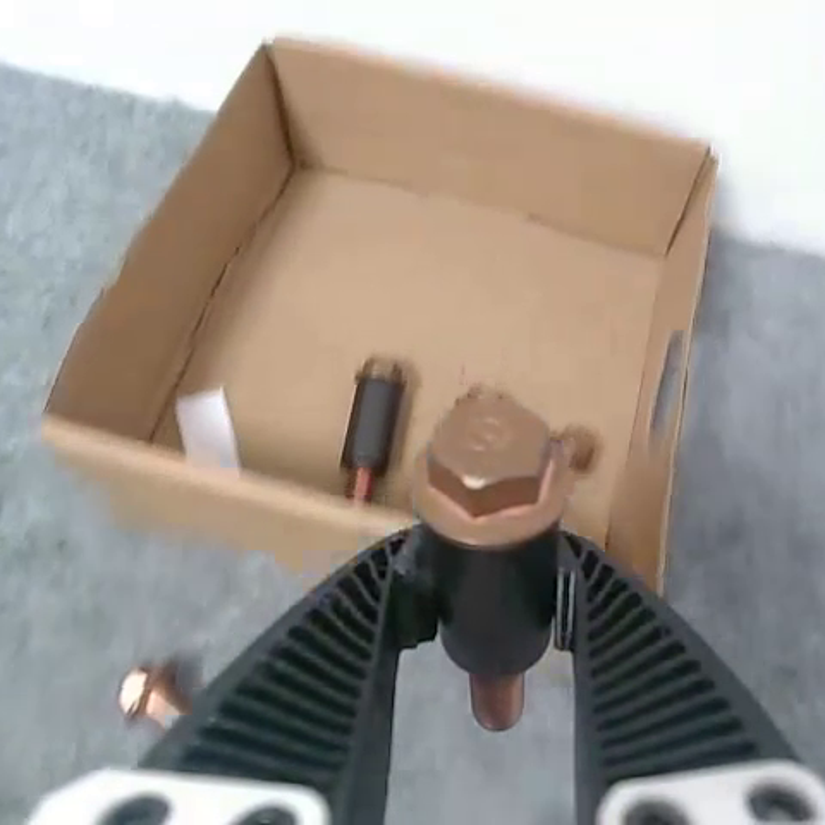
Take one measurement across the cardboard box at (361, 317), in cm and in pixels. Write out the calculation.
True size ~ 19.9 cm
Edge pixels: (125, 262), (682, 393)
Size in the image = sqrt((682 - 125)**2 + (393 - 262)**2) = 572 px
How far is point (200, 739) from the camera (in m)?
0.080
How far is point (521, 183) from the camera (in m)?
0.353
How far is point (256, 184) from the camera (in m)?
0.338
